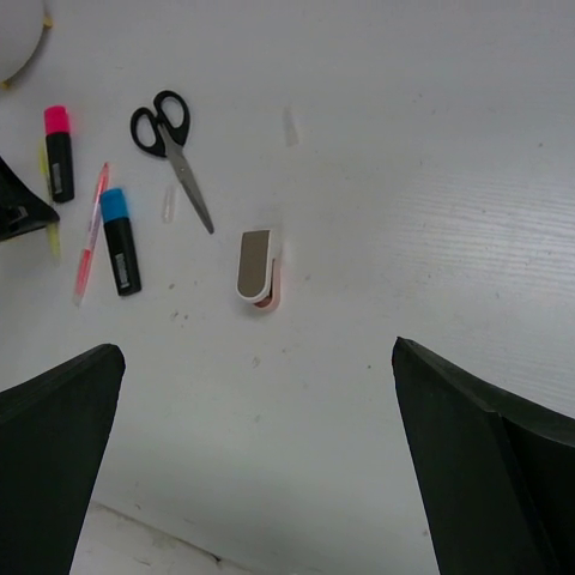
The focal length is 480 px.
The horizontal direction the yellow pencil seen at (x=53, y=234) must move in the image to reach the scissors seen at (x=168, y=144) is right.
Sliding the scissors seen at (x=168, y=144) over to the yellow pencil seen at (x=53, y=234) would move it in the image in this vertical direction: down.
